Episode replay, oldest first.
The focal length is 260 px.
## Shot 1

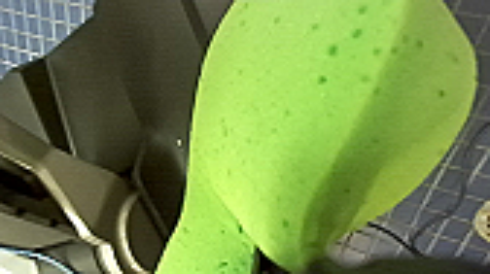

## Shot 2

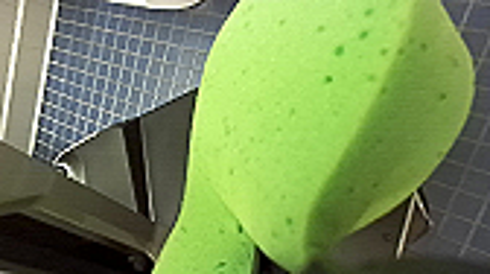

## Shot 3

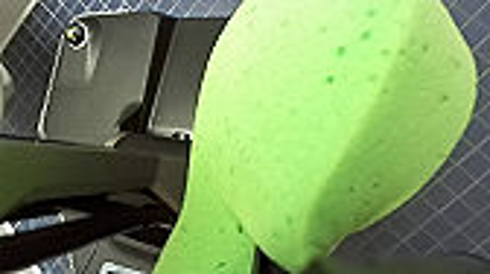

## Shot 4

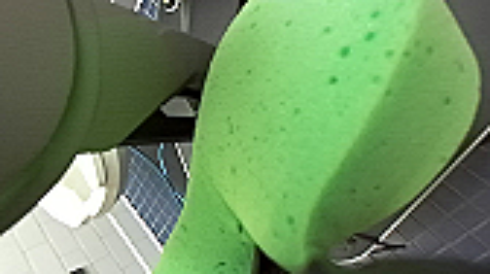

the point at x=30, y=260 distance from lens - 33 inches
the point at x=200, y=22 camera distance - 21 inches
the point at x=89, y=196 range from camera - 26 inches
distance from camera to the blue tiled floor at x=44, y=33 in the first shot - 27 inches
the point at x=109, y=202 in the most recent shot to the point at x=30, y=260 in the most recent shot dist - 20 inches
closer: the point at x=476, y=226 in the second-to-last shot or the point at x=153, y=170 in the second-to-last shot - The point at x=153, y=170 in the second-to-last shot
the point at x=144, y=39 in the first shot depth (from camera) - 12 inches
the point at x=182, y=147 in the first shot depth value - 12 inches
